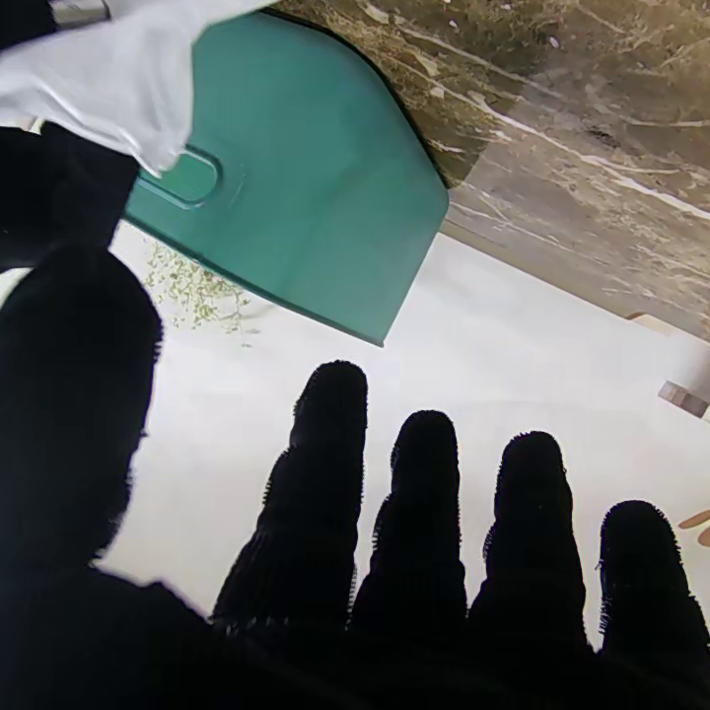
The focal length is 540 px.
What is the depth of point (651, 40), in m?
0.180
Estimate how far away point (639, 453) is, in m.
0.563
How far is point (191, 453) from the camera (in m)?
0.732
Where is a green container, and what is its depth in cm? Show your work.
Location: (301, 195)
Edges: (243, 287), (357, 54)
Size in the image = sqrt((357 - 243)^2 + (287 - 54)^2) = 259 px
Physical size ≈ 14.5 cm
Depth = focal length * physical size / size in the image = 540 * 14.5 / 259 = 30.2 cm
